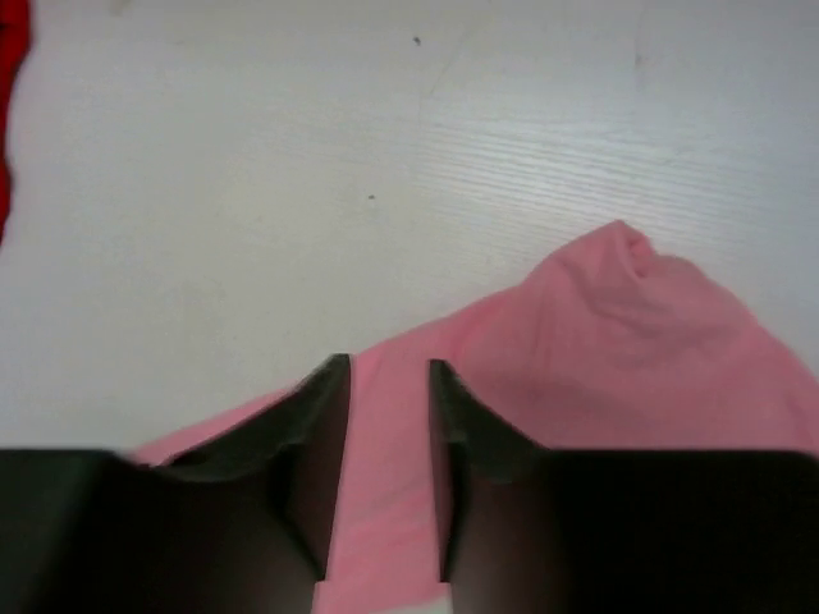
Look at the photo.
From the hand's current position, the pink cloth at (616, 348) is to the right.
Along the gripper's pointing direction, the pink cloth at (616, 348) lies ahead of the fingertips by 9.3 cm.
